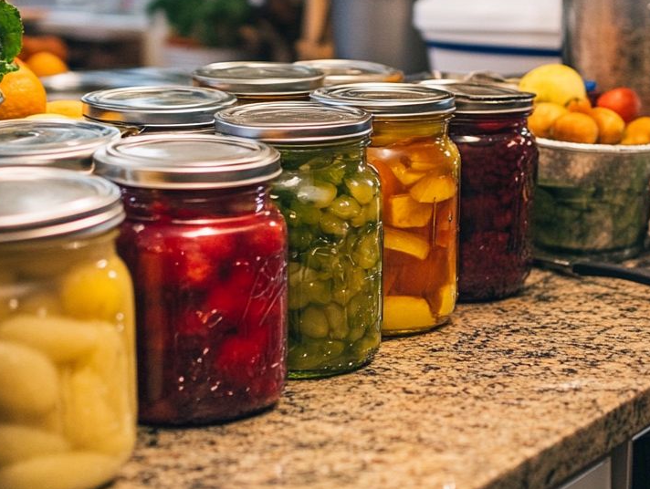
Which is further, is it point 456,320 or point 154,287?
point 456,320

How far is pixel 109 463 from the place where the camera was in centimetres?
72

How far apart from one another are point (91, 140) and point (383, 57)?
1502mm

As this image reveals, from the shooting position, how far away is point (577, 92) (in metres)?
1.32

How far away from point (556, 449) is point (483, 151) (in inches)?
13.4

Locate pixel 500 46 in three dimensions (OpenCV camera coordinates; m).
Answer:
(0.29, -0.33, 2.01)

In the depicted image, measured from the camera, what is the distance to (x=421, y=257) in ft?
3.28

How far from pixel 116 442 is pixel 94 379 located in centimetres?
5

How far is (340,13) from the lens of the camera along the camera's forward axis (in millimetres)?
2343

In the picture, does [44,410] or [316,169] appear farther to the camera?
[316,169]

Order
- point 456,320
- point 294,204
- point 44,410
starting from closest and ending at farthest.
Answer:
1. point 44,410
2. point 294,204
3. point 456,320

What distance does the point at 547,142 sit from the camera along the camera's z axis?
1230 mm

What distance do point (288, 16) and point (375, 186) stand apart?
6.19ft

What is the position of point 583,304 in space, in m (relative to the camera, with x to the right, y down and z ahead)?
(0.24, 0.06, 1.14)

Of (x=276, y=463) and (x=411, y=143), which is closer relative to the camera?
(x=276, y=463)

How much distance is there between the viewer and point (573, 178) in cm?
124

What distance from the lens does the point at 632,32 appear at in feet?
5.02

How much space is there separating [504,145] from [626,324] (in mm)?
191

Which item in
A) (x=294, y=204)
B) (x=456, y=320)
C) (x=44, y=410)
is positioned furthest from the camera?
(x=456, y=320)

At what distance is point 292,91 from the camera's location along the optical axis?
1.08m

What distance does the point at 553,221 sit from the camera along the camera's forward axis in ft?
4.15

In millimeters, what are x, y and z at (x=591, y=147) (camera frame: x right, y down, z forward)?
(267, -97, 1217)

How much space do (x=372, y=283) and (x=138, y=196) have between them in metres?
0.22
